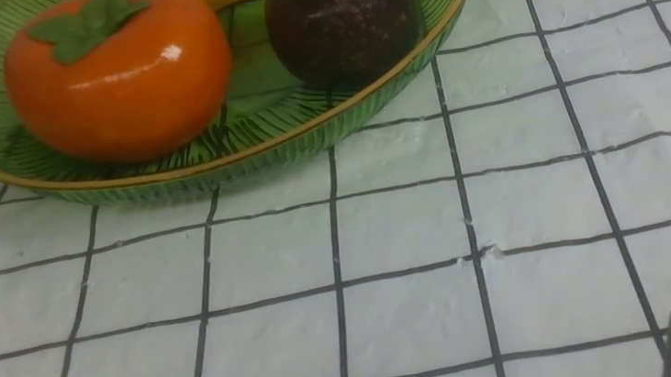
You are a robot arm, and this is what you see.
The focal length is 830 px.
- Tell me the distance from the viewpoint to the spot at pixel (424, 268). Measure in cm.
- 28.3 centimeters
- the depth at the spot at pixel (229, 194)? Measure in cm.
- 33.2 centimeters
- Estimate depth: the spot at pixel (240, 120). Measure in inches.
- 14.4 inches
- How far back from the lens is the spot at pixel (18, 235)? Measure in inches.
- 13.6 inches
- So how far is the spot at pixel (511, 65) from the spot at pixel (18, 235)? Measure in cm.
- 21.3 centimeters
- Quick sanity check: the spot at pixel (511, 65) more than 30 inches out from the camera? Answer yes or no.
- no
